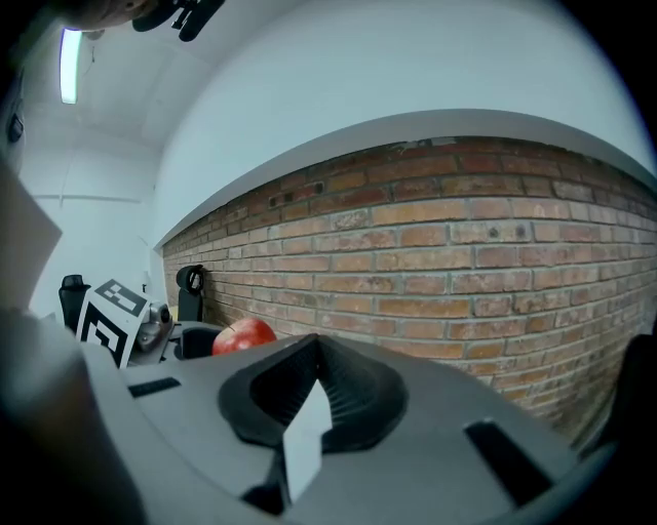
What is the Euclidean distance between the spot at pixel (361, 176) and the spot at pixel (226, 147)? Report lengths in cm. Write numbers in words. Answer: forty-nine centimetres
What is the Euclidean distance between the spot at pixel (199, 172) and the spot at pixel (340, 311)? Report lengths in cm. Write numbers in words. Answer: eighty-two centimetres
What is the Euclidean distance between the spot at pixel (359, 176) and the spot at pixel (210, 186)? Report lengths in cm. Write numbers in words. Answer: fifty-three centimetres
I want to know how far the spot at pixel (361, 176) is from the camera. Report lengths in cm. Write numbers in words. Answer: thirty-eight centimetres
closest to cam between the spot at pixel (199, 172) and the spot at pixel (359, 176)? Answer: the spot at pixel (359, 176)
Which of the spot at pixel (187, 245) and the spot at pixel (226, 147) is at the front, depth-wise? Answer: the spot at pixel (226, 147)
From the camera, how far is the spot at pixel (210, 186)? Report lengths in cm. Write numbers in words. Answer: forty-seven centimetres
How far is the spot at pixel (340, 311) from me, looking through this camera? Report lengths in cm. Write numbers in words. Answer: forty-three centimetres
